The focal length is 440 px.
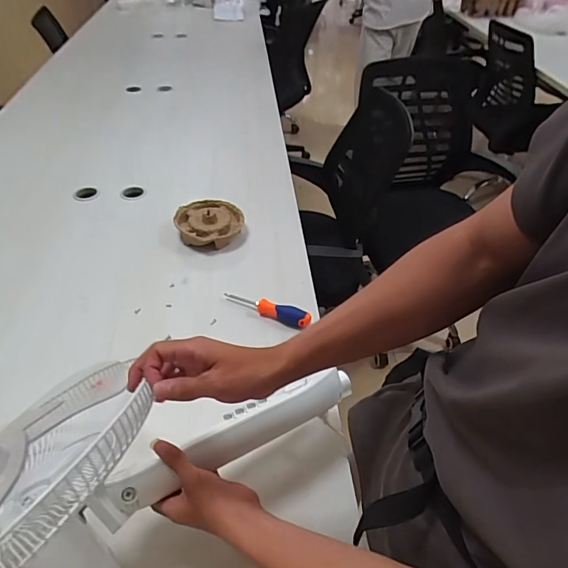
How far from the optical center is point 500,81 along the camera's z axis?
7.062 feet

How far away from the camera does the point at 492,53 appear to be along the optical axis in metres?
2.054

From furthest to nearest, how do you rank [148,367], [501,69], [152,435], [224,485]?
[501,69] → [152,435] → [224,485] → [148,367]

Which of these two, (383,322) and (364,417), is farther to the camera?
(364,417)

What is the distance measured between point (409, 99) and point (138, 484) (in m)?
1.463

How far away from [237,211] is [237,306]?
0.297 metres

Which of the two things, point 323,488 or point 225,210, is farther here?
point 225,210

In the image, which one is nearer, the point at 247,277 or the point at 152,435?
the point at 152,435

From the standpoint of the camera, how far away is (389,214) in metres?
1.678

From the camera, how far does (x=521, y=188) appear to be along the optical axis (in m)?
0.377

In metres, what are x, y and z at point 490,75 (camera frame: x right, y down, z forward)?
(0.953, -0.961, 2.120)

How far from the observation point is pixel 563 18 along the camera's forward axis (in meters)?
2.219

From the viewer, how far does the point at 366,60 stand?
7.254ft

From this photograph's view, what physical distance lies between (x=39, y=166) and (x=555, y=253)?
4.972 ft

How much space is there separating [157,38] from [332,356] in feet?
6.792

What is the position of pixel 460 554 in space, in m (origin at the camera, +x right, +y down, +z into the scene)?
(0.149, 0.229, 0.362)

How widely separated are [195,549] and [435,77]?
162.3 cm

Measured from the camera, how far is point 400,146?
1.490 meters

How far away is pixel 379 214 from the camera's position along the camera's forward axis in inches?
65.30

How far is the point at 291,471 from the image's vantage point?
61.9cm

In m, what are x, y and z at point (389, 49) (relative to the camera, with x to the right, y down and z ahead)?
(0.519, -1.154, 2.254)

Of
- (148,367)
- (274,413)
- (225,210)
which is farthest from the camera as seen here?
(225,210)

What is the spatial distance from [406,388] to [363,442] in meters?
0.095
